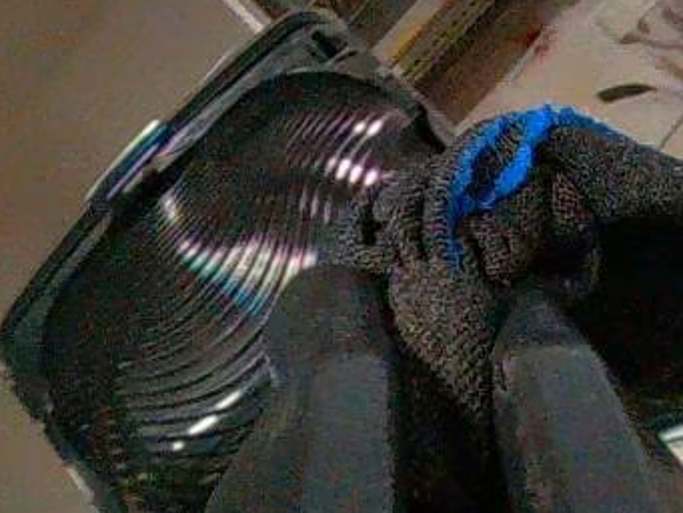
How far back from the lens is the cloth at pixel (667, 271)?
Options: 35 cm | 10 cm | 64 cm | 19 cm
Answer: 10 cm
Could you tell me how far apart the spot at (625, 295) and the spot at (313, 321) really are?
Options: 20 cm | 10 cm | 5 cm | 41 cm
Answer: 5 cm
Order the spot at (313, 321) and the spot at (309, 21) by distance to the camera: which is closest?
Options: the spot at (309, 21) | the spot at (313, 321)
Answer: the spot at (313, 321)
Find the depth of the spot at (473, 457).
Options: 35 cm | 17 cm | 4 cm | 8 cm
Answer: 8 cm
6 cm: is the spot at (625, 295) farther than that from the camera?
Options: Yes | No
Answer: Yes
